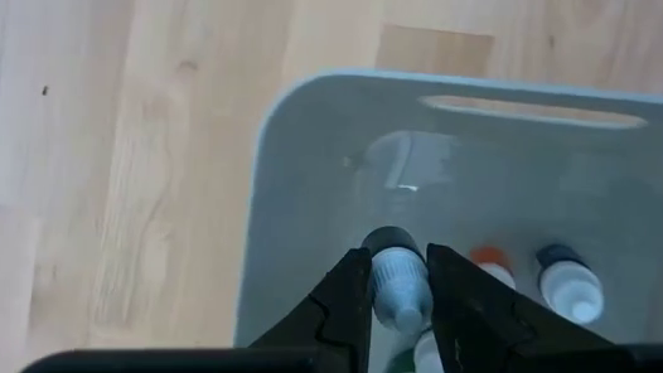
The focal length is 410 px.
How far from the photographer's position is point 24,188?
0.256 m

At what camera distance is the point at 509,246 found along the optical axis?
162mm

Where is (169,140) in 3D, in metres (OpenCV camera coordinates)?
(-0.084, -0.024, 0.217)

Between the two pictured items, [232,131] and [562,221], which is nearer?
[562,221]

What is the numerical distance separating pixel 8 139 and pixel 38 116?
0.028 metres

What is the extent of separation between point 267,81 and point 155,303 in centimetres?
13.3

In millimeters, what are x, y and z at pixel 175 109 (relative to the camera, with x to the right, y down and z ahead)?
(-80, -40, 215)

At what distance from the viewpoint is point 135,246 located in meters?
0.228

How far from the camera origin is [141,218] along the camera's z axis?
22.6cm

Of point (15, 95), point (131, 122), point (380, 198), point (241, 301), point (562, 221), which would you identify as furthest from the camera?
point (15, 95)

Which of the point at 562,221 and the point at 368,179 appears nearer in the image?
the point at 562,221

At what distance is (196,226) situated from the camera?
21.4 centimetres

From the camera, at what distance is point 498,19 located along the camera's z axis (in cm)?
16.1

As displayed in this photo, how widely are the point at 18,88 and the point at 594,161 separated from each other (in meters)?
0.309

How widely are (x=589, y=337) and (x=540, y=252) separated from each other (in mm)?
109

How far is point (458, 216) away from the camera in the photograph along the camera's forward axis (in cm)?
16.8

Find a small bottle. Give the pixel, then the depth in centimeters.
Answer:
[395,285], 8.9 centimeters

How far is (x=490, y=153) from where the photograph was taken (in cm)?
16.3
